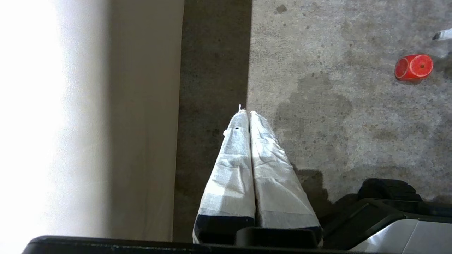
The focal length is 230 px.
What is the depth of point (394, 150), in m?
0.553
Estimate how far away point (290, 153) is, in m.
0.563
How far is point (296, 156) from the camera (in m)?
0.563
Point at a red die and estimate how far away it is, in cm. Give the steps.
Location: (413, 67)
Opposite edges: (413, 54), (413, 81)
Apparent size = 81 − 54 = 27 px
Actual size ≈ 5.7 cm
Depth = focal length × actual size / apparent size = 230 × 5.7 / 27 = 48.6 cm
